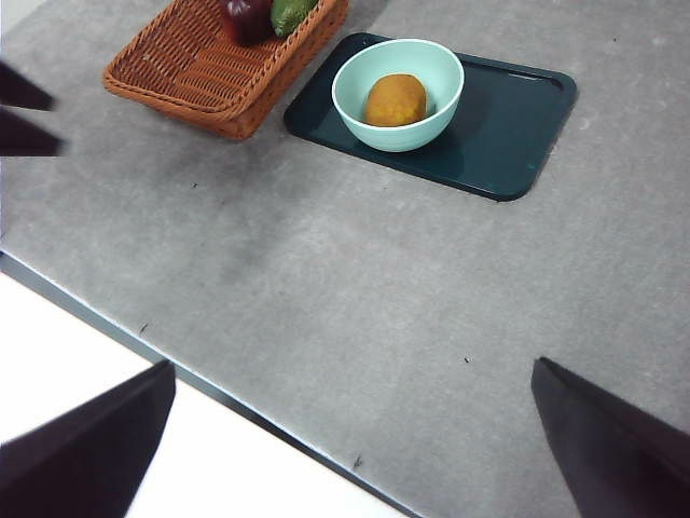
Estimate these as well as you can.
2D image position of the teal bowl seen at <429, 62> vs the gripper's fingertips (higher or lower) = higher
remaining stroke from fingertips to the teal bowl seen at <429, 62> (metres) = 0.404
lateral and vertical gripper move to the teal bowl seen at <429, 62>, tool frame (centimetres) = right by 7.3, up by 7.8
